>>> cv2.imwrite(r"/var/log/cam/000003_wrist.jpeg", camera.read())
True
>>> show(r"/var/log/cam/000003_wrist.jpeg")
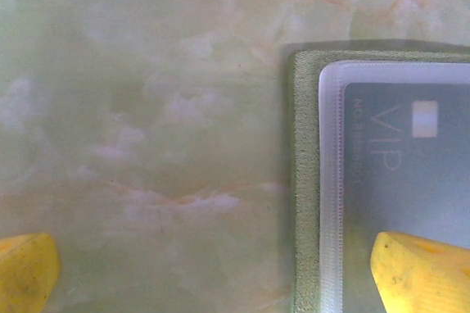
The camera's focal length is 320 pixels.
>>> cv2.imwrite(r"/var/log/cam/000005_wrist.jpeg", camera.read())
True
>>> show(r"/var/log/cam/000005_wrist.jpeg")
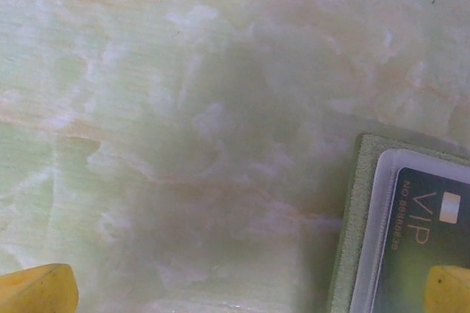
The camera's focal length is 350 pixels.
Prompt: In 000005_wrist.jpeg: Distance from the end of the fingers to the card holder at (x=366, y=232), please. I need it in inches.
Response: It's 2.1 inches.

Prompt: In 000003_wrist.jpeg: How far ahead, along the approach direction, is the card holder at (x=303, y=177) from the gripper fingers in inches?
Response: 0.5 inches or so.

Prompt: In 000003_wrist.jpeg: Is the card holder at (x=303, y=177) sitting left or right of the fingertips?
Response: Easy: right.

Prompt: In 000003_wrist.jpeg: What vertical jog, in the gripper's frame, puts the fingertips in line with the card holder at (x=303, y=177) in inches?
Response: A correction of 0.4 inches up.

